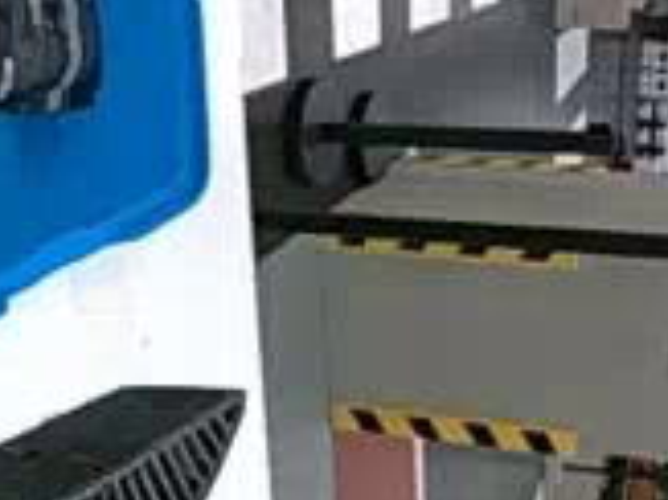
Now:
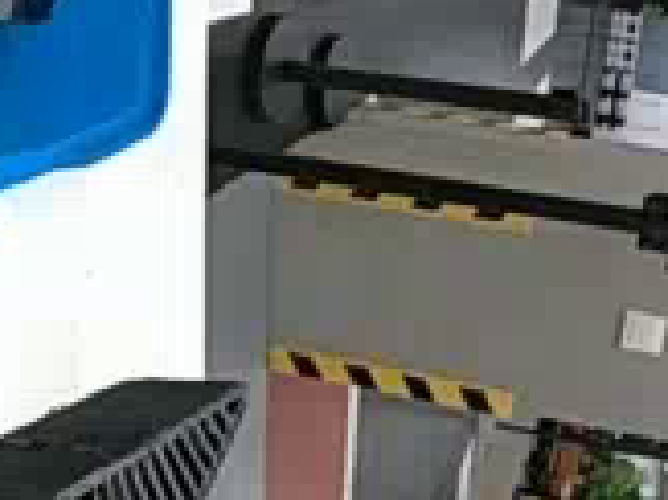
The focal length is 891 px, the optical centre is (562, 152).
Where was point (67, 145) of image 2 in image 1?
[118, 220]
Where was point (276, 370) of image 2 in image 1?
[340, 428]
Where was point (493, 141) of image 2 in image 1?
[534, 182]
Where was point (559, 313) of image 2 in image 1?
[614, 347]
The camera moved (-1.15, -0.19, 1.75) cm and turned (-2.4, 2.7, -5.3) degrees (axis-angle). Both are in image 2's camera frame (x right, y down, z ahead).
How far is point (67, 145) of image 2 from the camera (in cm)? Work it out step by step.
Same point in image 1: (118, 220)
Lens distortion: small
Corrected for the turn = (118, 220) rotated by (2.4, -2.7, 5.3) degrees = (62, 140)
Parallax in x = 62 - 67 = -5 px, too small to triangulate
Depth by eye ≈ 42.1 cm
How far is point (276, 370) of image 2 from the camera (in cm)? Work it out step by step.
Same point in image 1: (340, 428)
Lens distortion: small
Corrected for the turn = (340, 428) rotated by (2.4, -2.7, 5.3) degrees = (275, 368)
Parallax in y = 368 - 370 = -2 px, too small to triangulate
Depth by eye ≈ 293.9 cm
